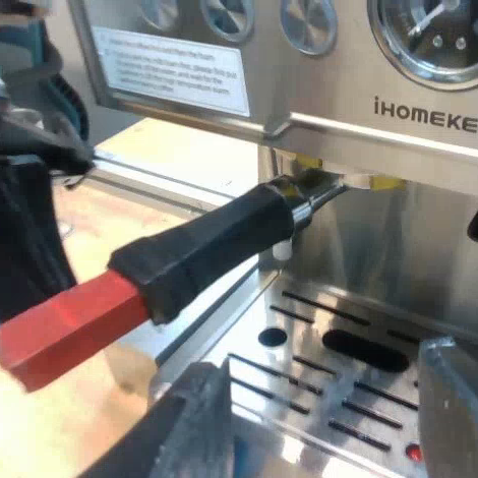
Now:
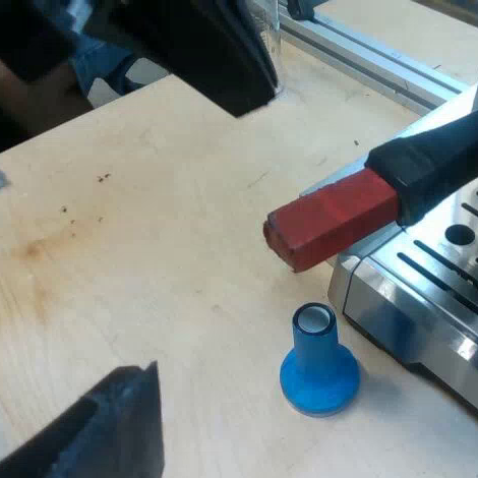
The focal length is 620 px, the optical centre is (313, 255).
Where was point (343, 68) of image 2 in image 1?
[135, 198]
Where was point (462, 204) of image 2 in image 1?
[269, 307]
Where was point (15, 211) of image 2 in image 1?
out of view
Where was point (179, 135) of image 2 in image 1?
out of view
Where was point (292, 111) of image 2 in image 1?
[87, 248]
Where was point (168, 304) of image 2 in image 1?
out of view
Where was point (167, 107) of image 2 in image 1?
out of view
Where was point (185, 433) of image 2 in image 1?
out of view
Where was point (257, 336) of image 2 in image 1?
out of view
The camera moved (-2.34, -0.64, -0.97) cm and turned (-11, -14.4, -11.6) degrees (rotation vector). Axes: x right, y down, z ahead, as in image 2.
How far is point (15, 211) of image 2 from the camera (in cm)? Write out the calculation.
Match in image 1: out of view, so can't triangulate
Estimated depth ~ 52.5 cm
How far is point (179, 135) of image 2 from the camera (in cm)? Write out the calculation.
Match in image 1: out of view, so can't triangulate
Estimated depth ~ 58.4 cm
